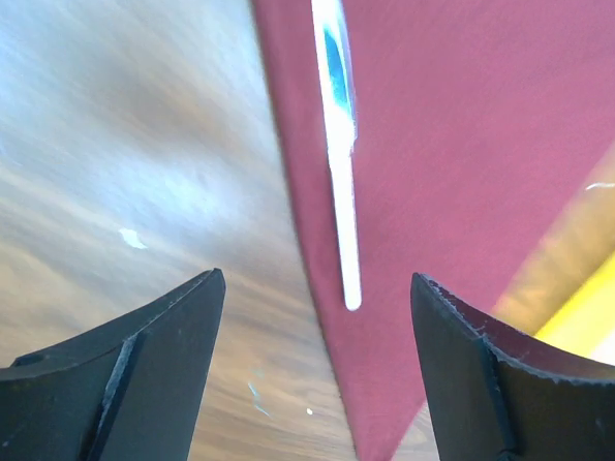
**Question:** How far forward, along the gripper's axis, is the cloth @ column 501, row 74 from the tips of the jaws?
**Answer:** The axial distance from the jaws to the cloth @ column 501, row 74 is 7.5 in.

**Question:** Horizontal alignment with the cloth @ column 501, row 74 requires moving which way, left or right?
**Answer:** The cloth @ column 501, row 74 lies to the gripper's right.

